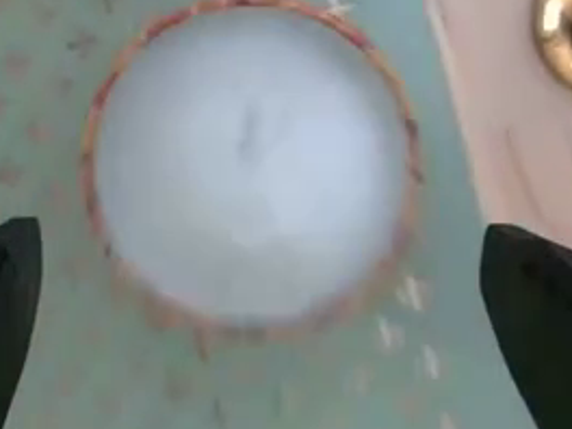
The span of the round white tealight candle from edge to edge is 0.056 metres.
